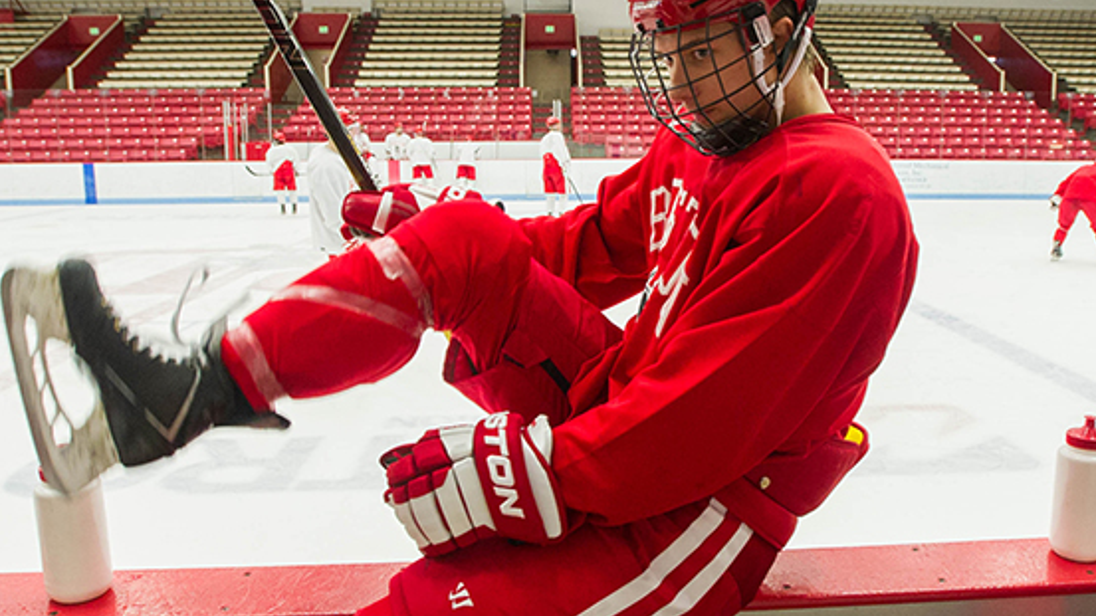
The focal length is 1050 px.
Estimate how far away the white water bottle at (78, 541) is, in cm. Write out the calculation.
Edges: (45, 482), (60, 603)
Physical size: about 16.0 cm
Size in pixels = sqrt((60 - 45)^2 + (603 - 482)^2) = 122 px
Distance from the camera = focal length * physical size / size in pixels = 1050 * 16.0 / 122 = 137.7 cm
